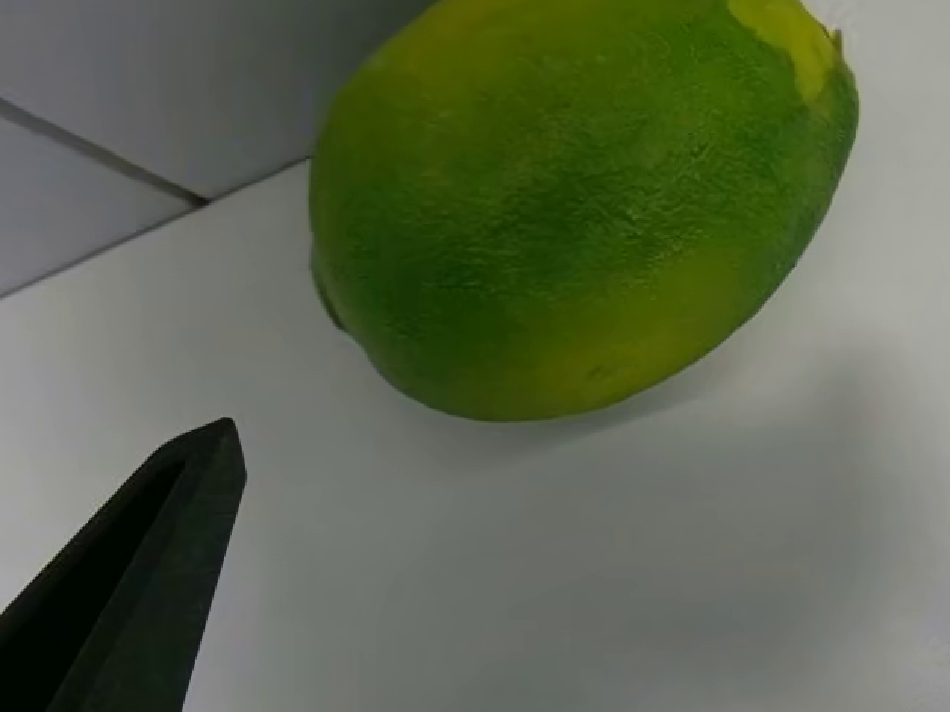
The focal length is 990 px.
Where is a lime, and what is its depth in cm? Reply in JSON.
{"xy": [582, 182], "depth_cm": 12.9}
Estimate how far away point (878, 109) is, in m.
0.179
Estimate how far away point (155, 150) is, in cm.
18.4
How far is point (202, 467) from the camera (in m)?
0.108
